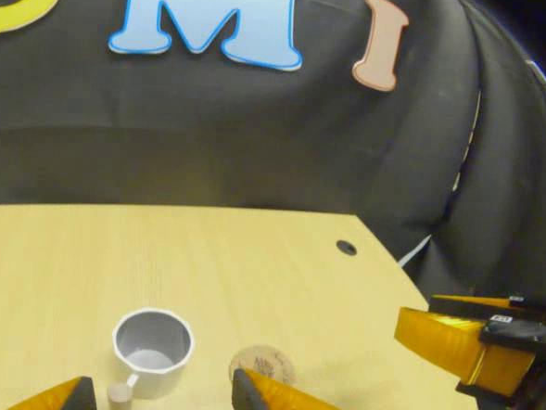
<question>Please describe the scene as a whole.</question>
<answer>A light wooden table holds a pale cup with a handle and a round, flat brown disc. Behind the table hangs a dark covering decorated with large colourful letters. Orange and black gripper parts are visible along the bottom and at the right-hand side.</answer>
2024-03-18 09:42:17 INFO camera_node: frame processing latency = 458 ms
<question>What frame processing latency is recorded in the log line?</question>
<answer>458 ms</answer>
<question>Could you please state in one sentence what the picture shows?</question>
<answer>The picture shows a pale cup and a round brown disc on a light wooden table, with gripper parts visible at the edges and a dark backdrop behind.</answer>
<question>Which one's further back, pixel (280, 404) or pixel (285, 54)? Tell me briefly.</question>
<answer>Probably pixel (285, 54).</answer>
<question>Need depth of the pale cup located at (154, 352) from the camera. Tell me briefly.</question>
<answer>31.0 cm, roughly.</answer>
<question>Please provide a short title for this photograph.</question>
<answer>Cup on a Wooden Tabletop</answer>
